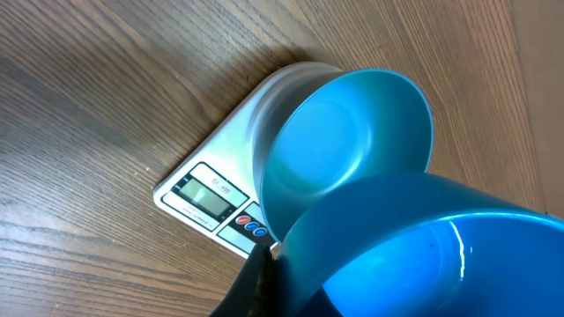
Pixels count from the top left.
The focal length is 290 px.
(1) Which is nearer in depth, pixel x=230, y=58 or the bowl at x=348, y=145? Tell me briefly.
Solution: Pixel x=230, y=58 is closer to the camera.
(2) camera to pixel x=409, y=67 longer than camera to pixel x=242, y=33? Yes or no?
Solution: Yes
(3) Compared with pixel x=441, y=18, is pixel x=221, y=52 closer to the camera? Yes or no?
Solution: Yes
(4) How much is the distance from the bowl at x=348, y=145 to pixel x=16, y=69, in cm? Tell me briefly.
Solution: approx 27.8 cm
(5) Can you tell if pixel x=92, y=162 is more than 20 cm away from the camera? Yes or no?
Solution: Yes
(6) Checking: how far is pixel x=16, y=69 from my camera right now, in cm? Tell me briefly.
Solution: Close to 19.6 cm.
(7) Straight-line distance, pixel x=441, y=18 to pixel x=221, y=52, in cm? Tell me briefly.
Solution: Estimated: 27.2 cm.
